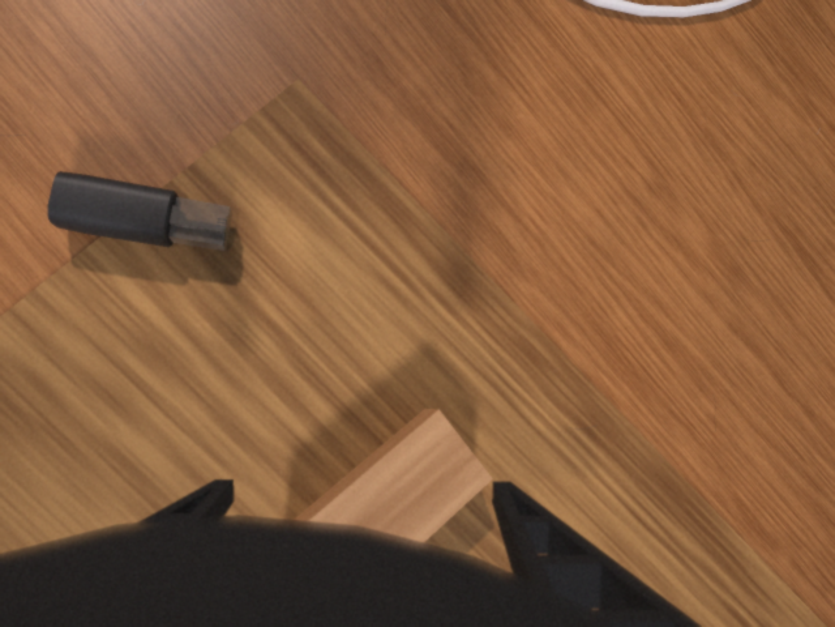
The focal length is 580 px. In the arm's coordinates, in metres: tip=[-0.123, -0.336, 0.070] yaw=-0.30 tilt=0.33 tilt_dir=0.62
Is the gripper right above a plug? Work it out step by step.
Plug: pixel (136, 212)
Going straight down, the gripper lands at: (347, 471)
Error right in the image ≈ -0.060 m
Error up in the image ≈ 0.070 m
Image right, in the arm's axes = (cos(yaw), sin(yaw)) = (cos(-0.30), sin(-0.30)) = (0.955, -0.296)
Image up, in the arm's axes = (-sin(yaw), cos(yaw)) = (0.296, 0.955)
Move = error right × image right + error up × image up = -0.060 × (0.955, -0.296) + 0.070 × (0.296, 0.955) = (-0.037, 0.085) m
New position = tip + move = (-0.123, -0.336) + (-0.037, 0.085) = (-0.160, -0.251) m
Length of the move = √((-0.037)² + 0.085²) = 0.093 m
Lined up (within 0.02 m)? 0.093 ≥ 0.02, so no
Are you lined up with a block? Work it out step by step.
Block: pixel (406, 482)
Going straight down, the gripper lands at: (347, 471)
Error right in the image ≈ 0.014 m
Error up in the image ≈ -0.002 m
Image right, in the arm's axes = (cos(yaw), sin(yaw)) = (cos(-0.30), sin(-0.30)) = (0.955, -0.296)
Image up, in the arm's axes = (-sin(yaw), cos(yaw)) = (0.296, 0.955)
Move = error right × image right + error up × image up = 0.014 × (0.955, -0.296) + (-0.002) × (0.296, 0.955) = (0.013, -0.006) m
New position = tip + move = (-0.123, -0.336) + (0.013, -0.006) = (-0.110, -0.342) m
Length of the move = √(0.013² + (-0.006)²) = 0.014 m
Lined up (within 0.02 m)? 0.014 < 0.02, so yes
